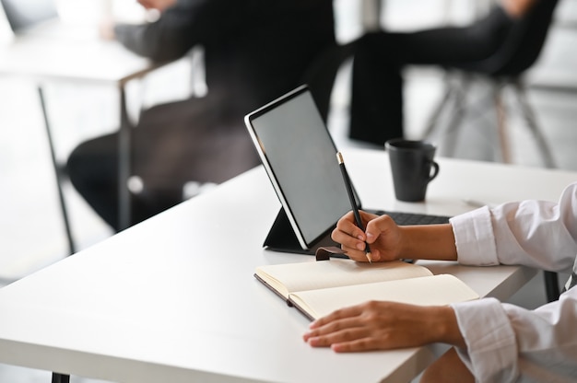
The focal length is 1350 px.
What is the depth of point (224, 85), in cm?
326.5
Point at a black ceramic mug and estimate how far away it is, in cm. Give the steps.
Position in the image: (411, 168)
Edge pixels: (408, 140), (415, 201)
Apparent size = √((415 - 408)² + (201 - 140)²) = 61 px
Actual size ≈ 9.6 cm
Distance = focal length × actual size / apparent size = 1350 × 9.6 / 61 = 212.5 cm
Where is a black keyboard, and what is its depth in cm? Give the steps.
Position in the image: (415, 218)
Edge pixels: (377, 213), (448, 221)
Apparent size = √((448 - 377)² + (221 - 213)²) = 71 px
Actual size ≈ 10.7 cm
Distance = focal length × actual size / apparent size = 1350 × 10.7 / 71 = 203.5 cm
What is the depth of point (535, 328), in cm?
163.5
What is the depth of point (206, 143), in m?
3.410
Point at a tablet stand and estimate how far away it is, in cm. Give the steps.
Position in the image: (289, 237)
Edge pixels: (268, 232), (338, 245)
Apparent size = √((338 - 268)² + (245 - 232)²) = 71 px
Actual size ≈ 10.0 cm
Distance = focal length × actual size / apparent size = 1350 × 10.0 / 71 = 190.1 cm
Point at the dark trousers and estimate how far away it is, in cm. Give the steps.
Position in the image: (411, 51)
Edge pixels: (350, 110), (501, 8)
Apparent size = √((501 - 350)² + (110 - 8)²) = 182 px
Actual size ≈ 60.1 cm
Distance = focal length × actual size / apparent size = 1350 × 60.1 / 182 = 445.8 cm
